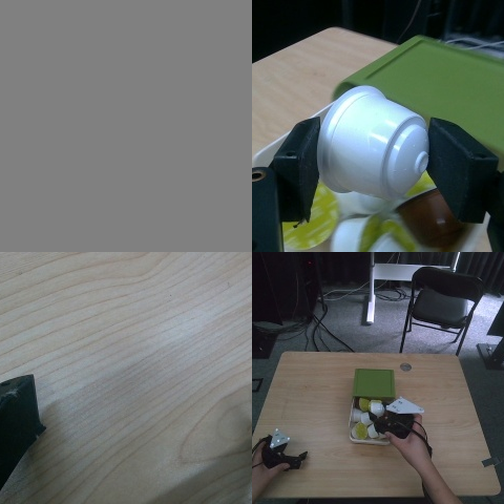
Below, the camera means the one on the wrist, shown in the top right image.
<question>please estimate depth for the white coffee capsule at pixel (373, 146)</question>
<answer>approx. 0.082 metres</answer>
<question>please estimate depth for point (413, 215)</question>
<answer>approx. 0.169 metres</answer>
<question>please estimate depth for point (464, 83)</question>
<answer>approx. 0.209 metres</answer>
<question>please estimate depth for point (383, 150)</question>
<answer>approx. 0.081 metres</answer>
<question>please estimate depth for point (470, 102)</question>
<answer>approx. 0.188 metres</answer>
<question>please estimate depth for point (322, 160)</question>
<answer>approx. 0.091 metres</answer>
